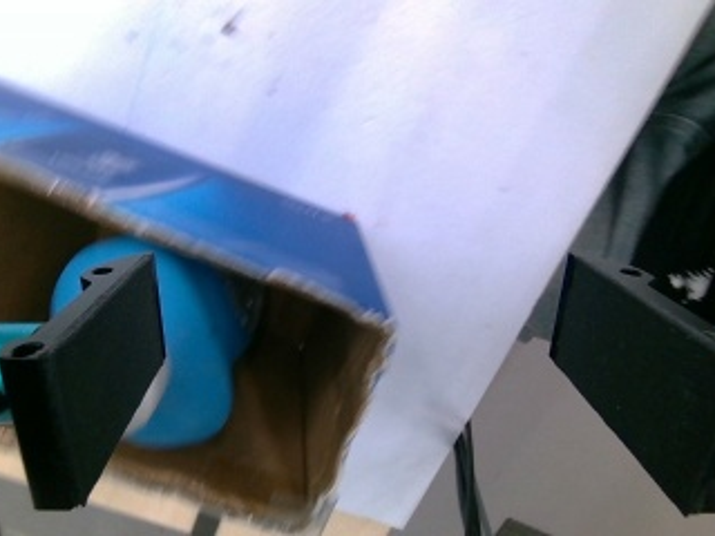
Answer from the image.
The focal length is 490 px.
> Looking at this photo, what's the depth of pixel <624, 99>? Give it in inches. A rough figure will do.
Roughly 12 inches.
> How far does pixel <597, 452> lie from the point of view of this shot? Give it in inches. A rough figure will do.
I'd estimate 48 inches.
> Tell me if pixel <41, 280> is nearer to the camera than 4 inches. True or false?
false
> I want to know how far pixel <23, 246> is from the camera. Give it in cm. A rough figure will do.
19 centimeters, roughly.
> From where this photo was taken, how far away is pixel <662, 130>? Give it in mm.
Its depth is about 439 millimeters.
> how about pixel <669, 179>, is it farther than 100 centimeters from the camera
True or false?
false
